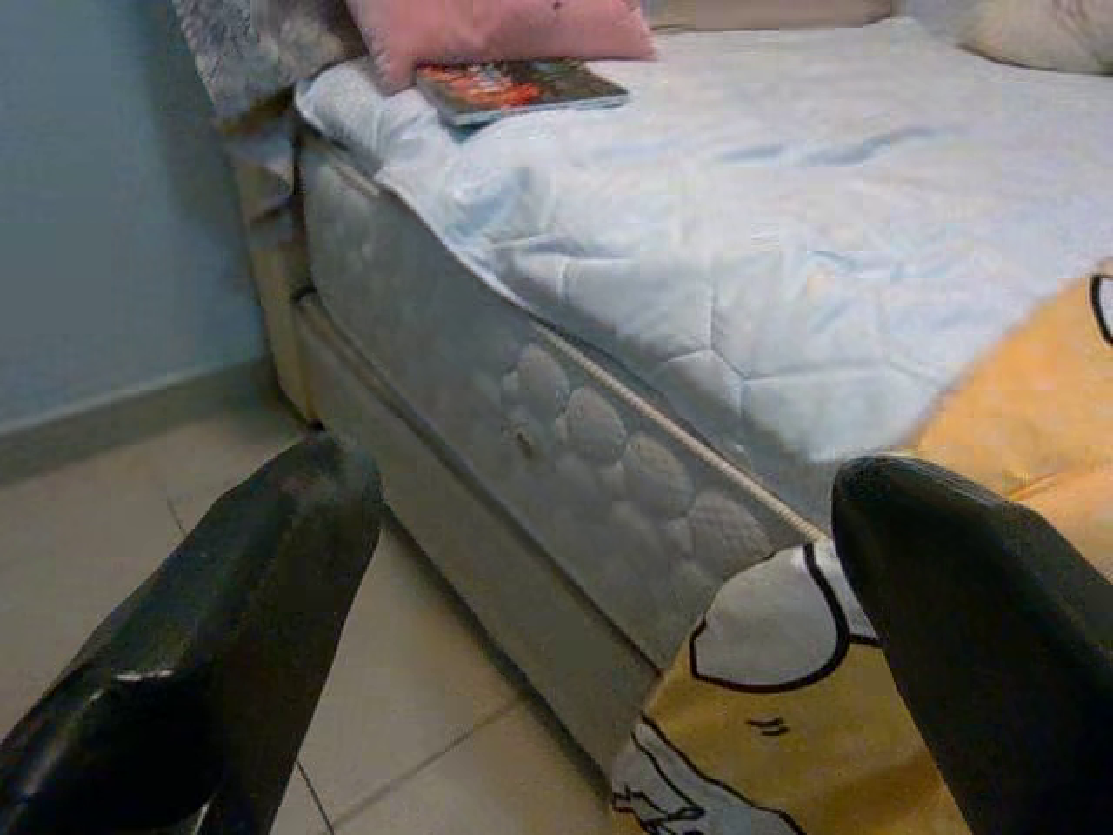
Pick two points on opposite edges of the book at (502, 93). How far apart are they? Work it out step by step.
True span ≈ 22.3 cm
Edge pixels: (427, 97), (625, 89)
Apparent span = √((625 − 427)² + (97 − 89)²) = 198 px
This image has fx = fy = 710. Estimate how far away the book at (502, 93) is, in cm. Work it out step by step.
Distance = focal length × true span ÷ apparent span = 710 × 22.3 ÷ 198 = 80.0 cm
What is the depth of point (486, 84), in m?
0.769
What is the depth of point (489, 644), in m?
0.904
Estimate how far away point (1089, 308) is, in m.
0.436
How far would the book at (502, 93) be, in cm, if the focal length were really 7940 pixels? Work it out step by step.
Distance = focal length × true span ÷ apparent span = 7940 × 22.3 ÷ 198 = 894.3 cm
